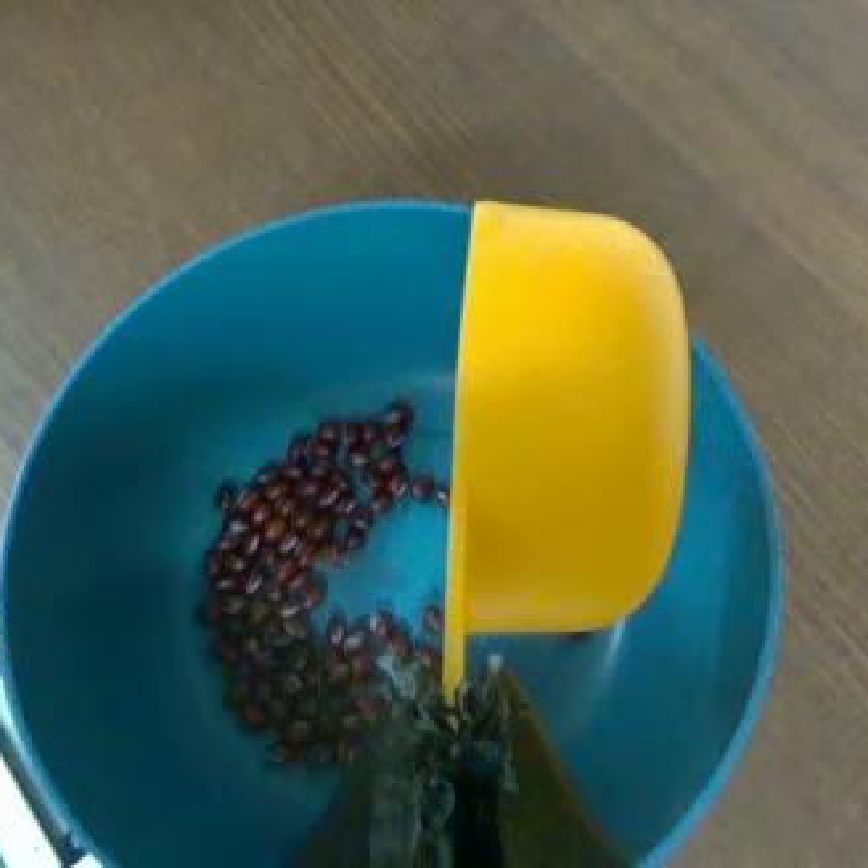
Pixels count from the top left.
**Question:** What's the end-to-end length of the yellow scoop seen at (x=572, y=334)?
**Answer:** I make the yellow scoop seen at (x=572, y=334) about 5.6 cm.

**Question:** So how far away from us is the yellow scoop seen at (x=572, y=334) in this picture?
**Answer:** The yellow scoop seen at (x=572, y=334) sits about 10.5 cm away.

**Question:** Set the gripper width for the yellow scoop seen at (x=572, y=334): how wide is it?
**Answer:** Probably around 2.9 cm.

